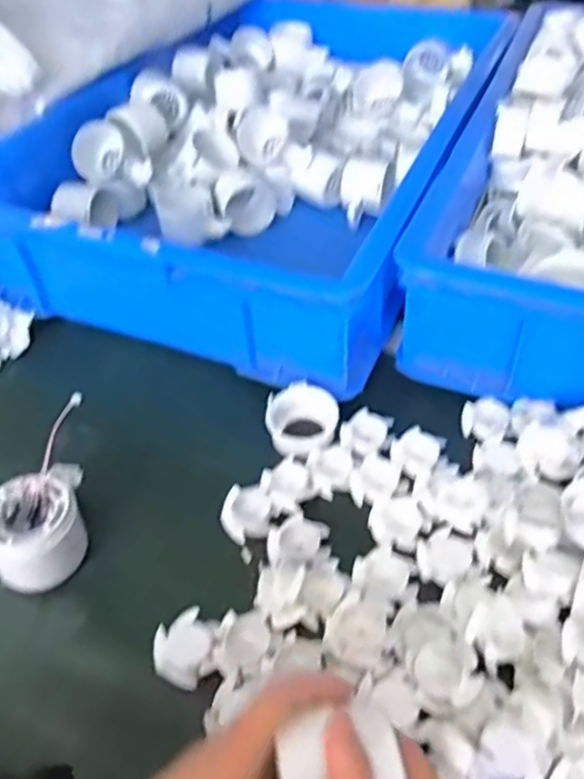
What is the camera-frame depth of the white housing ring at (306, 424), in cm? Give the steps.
Opposite edges: (264, 419), (339, 419)
True span across the line of sight ≈ 5.8 cm
Span in the image = 339 - 264 = 75 px
Focal length ≈ 660 px
Depth = focal length × true span / span in the image = 660 × 5.8 / 75 = 51.0 cm
